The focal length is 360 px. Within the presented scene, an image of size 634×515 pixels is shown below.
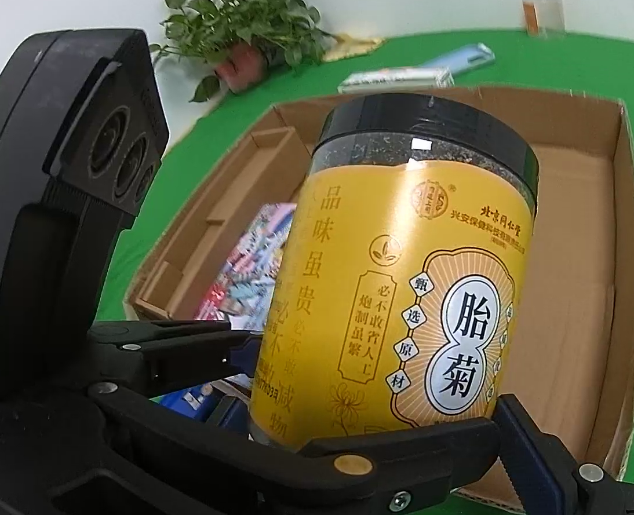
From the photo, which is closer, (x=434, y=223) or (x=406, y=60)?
(x=434, y=223)

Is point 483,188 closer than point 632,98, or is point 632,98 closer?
point 483,188

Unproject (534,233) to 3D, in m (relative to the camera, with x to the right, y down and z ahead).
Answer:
(0.194, -0.027, 0.280)

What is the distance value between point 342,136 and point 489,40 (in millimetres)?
742

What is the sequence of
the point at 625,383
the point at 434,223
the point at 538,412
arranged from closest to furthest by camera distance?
the point at 434,223 < the point at 625,383 < the point at 538,412

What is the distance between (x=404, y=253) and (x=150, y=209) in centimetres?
76.4

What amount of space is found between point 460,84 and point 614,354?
1.598 ft

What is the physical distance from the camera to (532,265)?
0.264 m

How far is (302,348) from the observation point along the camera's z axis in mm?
100

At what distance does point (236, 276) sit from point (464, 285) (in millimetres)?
299

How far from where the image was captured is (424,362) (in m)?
0.089

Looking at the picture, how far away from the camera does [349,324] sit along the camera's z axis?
0.095 metres

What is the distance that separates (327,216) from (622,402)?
0.182 meters

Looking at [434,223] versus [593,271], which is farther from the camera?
[593,271]

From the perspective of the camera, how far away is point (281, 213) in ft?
1.288

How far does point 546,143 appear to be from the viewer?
32.2 cm

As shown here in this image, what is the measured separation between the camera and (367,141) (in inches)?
4.21

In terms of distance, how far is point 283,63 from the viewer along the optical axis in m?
1.019

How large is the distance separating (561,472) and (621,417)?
11.5 centimetres

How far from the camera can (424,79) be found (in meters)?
0.501

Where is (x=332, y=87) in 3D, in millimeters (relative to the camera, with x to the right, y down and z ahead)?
(22, -367, 713)

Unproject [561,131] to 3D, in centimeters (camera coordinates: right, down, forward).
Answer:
(24.8, -14.4, 29.7)

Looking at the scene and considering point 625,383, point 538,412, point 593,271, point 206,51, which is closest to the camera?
point 625,383
